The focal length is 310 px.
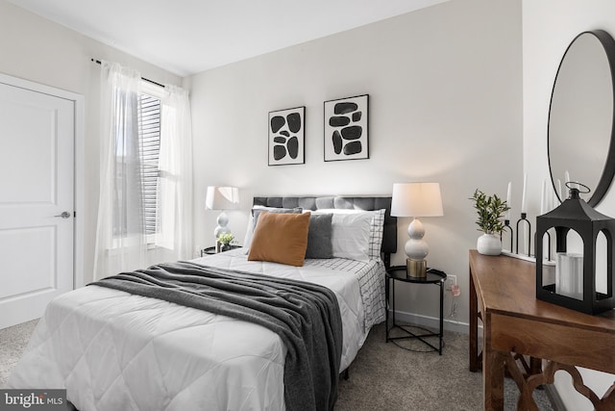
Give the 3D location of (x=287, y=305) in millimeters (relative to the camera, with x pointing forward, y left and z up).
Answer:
(1448, 92, -467)

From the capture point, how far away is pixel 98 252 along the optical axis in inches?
127

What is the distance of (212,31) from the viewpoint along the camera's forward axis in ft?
10.3

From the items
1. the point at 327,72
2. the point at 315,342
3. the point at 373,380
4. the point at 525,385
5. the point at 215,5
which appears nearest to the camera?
the point at 525,385

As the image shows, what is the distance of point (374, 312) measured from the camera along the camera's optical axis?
2342mm

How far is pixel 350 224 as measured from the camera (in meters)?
2.63

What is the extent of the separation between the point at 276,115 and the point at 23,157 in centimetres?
239

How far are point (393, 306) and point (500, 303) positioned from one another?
1.76 metres

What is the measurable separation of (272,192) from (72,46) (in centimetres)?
245

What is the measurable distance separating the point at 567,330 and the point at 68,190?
388cm

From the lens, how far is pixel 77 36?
3.12 meters

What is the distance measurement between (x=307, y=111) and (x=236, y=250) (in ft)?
5.37

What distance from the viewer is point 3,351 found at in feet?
7.41

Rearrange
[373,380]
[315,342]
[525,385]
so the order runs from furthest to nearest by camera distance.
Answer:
[373,380] > [315,342] > [525,385]

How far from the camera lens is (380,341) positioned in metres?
2.47

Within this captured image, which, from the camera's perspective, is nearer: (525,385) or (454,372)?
(525,385)

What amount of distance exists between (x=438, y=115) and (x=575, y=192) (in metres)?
1.86

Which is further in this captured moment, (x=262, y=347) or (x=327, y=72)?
(x=327, y=72)

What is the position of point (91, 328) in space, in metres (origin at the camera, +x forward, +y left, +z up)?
(1.43, 0.99, -0.57)

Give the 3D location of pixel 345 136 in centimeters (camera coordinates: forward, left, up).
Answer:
(309, -38, 69)

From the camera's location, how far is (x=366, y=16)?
2.90m

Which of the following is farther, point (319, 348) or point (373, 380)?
point (373, 380)

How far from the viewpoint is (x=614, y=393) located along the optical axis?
91 cm
